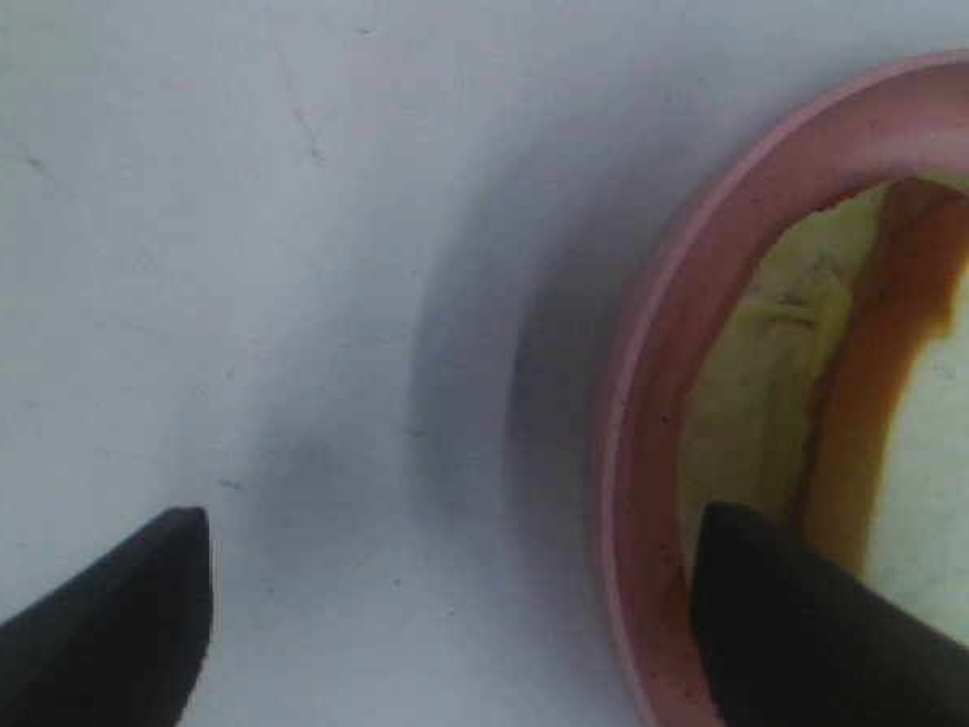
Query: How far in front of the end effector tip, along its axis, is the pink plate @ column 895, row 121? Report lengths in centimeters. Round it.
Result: 10 cm more.
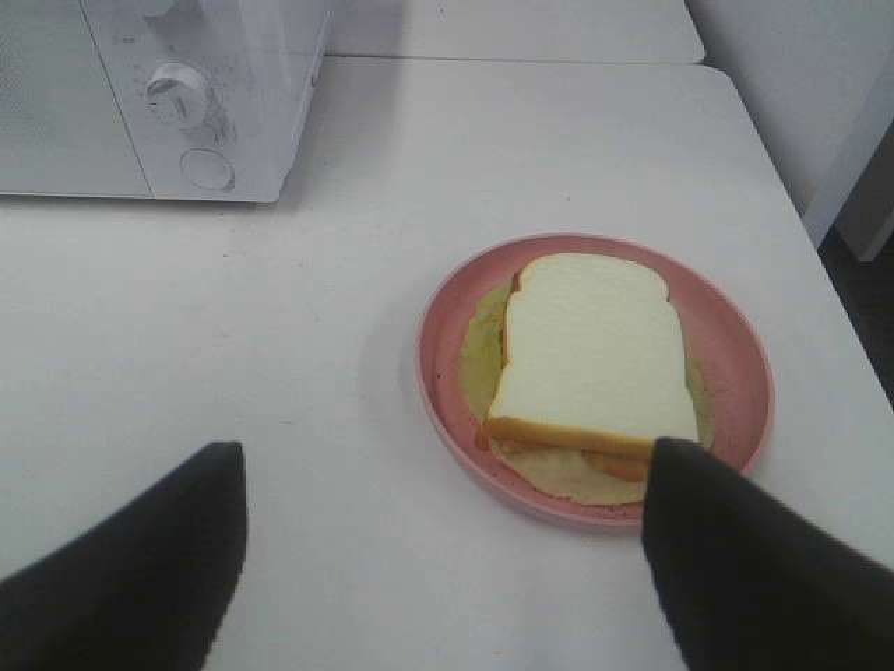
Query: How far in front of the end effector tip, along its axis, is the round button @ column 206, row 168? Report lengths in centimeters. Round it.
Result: 40 cm more.
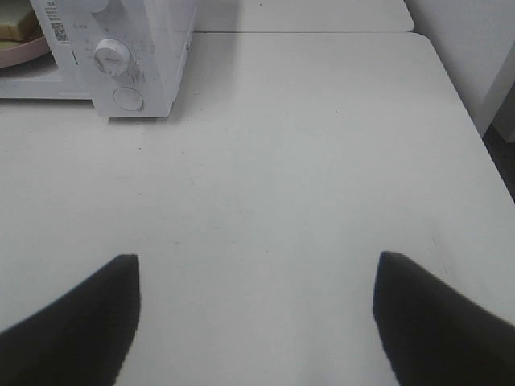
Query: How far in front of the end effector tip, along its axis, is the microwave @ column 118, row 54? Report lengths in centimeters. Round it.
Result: 35 cm more.
